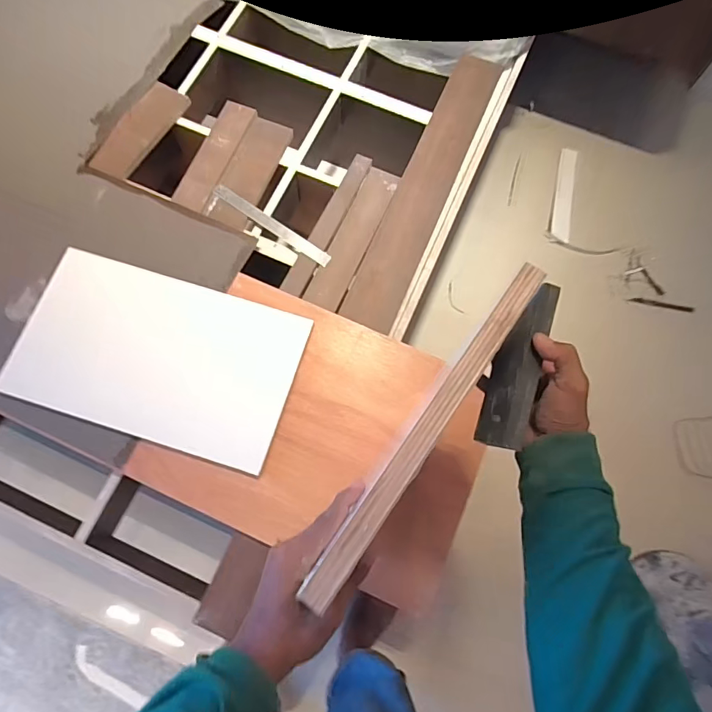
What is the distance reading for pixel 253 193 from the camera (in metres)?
1.057

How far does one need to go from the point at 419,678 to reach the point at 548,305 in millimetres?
963

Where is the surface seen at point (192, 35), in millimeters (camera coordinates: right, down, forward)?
(-424, -830, 1168)

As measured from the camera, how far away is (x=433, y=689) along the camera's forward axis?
100.7 cm

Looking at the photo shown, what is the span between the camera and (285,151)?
1.107 metres

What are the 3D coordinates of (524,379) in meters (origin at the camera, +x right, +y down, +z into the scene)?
(0.169, 0.023, 0.451)

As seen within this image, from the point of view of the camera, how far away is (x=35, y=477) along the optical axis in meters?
1.063

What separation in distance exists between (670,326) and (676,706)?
1.296m

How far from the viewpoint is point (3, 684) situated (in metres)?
1.042

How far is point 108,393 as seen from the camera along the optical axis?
0.963m

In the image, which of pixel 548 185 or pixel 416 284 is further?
pixel 548 185

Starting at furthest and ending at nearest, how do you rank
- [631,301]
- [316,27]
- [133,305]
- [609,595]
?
[631,301]
[316,27]
[133,305]
[609,595]

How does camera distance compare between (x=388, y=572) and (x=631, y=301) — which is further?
(x=631, y=301)

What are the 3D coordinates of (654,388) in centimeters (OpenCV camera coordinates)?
(87.8, 9.4, 132.7)

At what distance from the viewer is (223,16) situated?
1.183 meters

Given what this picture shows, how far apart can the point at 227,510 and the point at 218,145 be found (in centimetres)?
82.7

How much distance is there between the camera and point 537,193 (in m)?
1.439

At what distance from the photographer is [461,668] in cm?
100.0

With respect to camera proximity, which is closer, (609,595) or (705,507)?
(609,595)

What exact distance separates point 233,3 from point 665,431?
1669 mm

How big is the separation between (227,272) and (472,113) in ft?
2.403

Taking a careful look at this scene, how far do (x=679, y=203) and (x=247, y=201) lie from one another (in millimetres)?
1398

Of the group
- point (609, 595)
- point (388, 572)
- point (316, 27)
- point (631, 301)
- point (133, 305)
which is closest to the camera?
point (609, 595)
